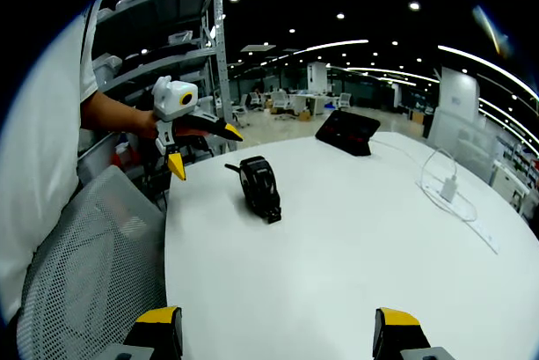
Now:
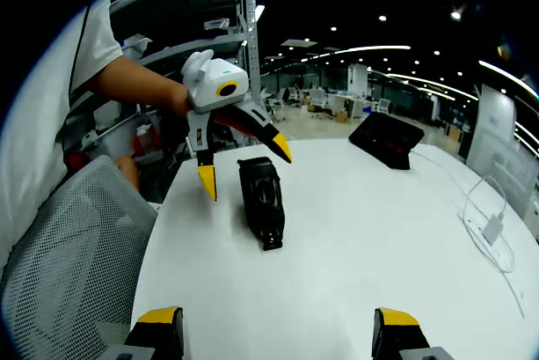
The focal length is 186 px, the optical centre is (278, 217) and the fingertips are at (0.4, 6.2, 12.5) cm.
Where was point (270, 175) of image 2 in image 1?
[266, 168]
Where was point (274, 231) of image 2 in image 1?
[274, 209]
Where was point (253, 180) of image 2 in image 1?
[255, 172]
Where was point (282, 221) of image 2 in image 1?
[278, 201]
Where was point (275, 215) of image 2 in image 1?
[272, 198]
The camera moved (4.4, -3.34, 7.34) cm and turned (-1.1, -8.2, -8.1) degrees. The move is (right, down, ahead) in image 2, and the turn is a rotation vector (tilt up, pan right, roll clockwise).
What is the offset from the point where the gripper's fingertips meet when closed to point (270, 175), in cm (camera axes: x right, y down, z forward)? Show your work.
Match in image 1: (266, 168)
Lens distortion: small
Without the rotation = (266, 168) rotated by (1.1, 8.2, 8.1) degrees = (300, 165)
Disparity in x = 300 - 270 = 30 px
Pixels from centre = 300 - 278 = 22 px
Depth = (focal length · move right - pixels from centre · move ahead) / disparity = (186 · 4.4 - 22 · 7.34) / 30 = (818.4 - 161.48) / 30 = 656.92 / 30 = 21.9 cm
Right of the camera = (x - centre x) · depth / focal length = (270 - 278) · 21.9 / 186 = -0.9 cm
Down from the camera = (y - centre y) · depth / focal length = (175 - 217) · 21.9 / 186 = -4.9 cm
Offset = (right, down, depth) - fingertips = (-0.9, -4.9, 21.9) - (0.4, 6.2, 12.5) = (-1.3, -11.1, 9.4) cm
Between the fingers? no
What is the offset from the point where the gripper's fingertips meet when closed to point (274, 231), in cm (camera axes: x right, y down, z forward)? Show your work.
Match in image 1: (274, 209)
Lens distortion: small
Without the rotation = (274, 209) rotated by (1.1, 8.2, 8.1) degrees = (302, 207)
Disparity in x = 302 - 274 = 28 px
Pixels from centre = 302 - 278 = 24 px
Depth = (focal length · move right - pixels from centre · move ahead) / disparity = (186 · 4.4 - 24 · 7.34) / 28 = (818.4 - 176.16) / 28 = 642.24 / 28 = 22.9 cm
Right of the camera = (x - centre x) · depth / focal length = (274 - 278) · 22.9 / 186 = -0.5 cm
Down from the camera = (y - centre y) · depth / focal length = (231 - 217) · 22.9 / 186 = 1.7 cm
Offset = (right, down, depth) - fingertips = (-0.5, 1.7, 22.9) - (0.4, 6.2, 12.5) = (-0.9, -4.5, 10.4) cm
Between the fingers? no
